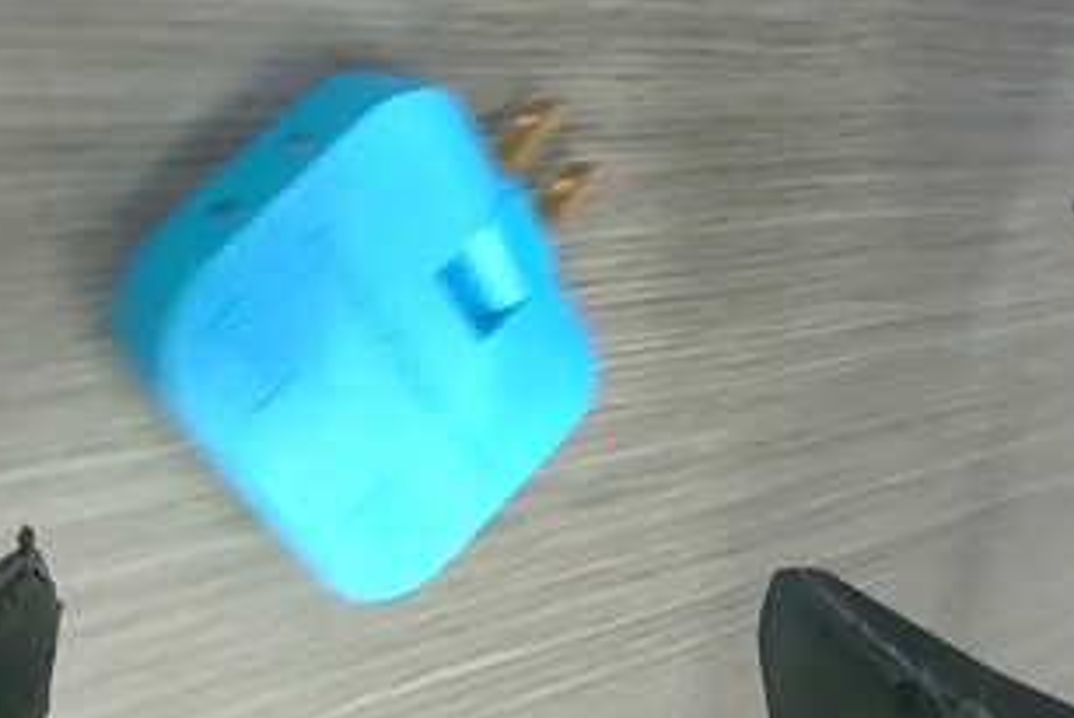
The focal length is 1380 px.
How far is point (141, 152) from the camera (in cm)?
17.4
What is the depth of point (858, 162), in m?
0.258
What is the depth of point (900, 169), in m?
0.267
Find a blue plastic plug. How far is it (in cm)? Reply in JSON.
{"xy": [351, 323], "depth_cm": 18.1}
